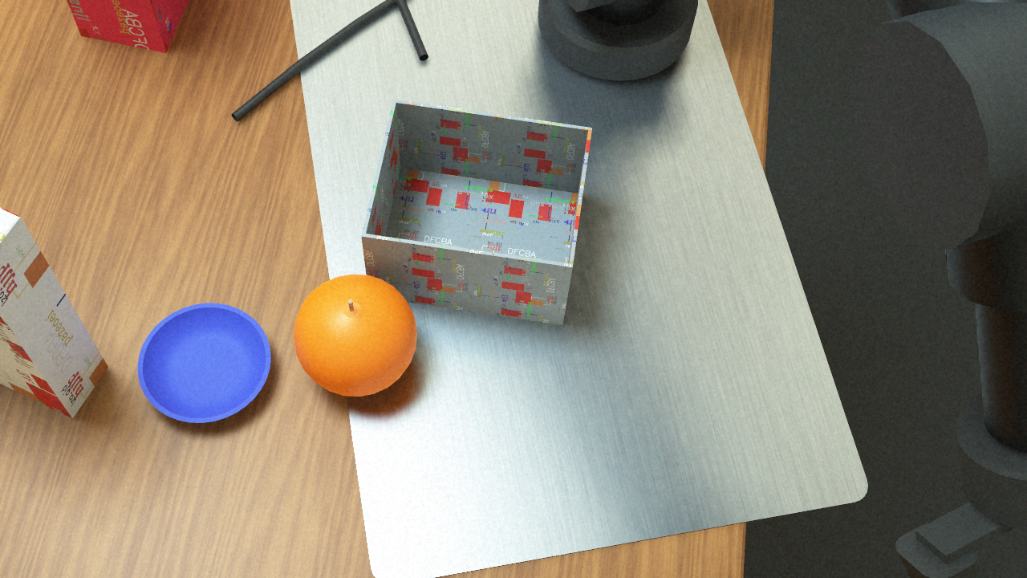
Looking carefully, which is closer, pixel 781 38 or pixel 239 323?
pixel 239 323

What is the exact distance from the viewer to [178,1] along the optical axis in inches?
34.74

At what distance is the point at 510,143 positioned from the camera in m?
0.80

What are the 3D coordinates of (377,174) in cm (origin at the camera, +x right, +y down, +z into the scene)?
(-8.0, -6.8, 75.2)

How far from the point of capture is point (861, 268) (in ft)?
5.13

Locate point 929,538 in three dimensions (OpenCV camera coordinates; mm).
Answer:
(175, 105, 535)

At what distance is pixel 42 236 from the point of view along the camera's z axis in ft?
2.66

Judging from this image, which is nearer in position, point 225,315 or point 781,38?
point 225,315

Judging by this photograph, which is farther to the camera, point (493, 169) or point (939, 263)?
point (939, 263)

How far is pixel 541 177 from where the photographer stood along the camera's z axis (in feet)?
2.71

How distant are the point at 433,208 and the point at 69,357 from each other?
0.801ft

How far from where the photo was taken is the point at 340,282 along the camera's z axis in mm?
733

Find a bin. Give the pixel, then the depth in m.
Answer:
(476, 207), 0.828 m

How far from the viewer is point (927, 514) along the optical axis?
1420 millimetres

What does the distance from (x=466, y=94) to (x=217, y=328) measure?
23.7 cm

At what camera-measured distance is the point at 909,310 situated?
1540 millimetres

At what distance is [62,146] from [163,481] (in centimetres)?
24.9

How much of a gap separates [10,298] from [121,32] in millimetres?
296
